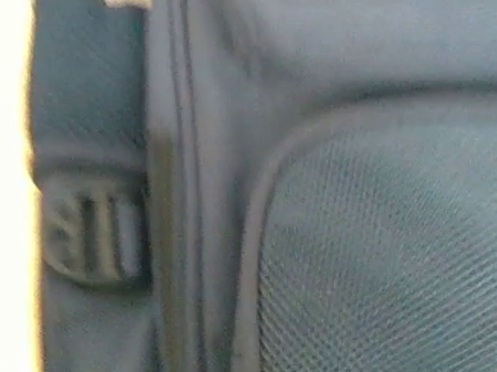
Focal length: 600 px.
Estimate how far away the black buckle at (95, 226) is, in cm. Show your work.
True span ≈ 3.3 cm
Endpoints: (93, 286), (97, 178)
Span in the image = √((97 - 93)² + (286 - 178)²) = 108 px
Depth = focal length × true span / span in the image = 600 × 3.3 / 108 = 18.3 cm
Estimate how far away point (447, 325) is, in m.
0.14
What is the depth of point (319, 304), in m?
0.15
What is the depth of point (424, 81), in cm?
16.8
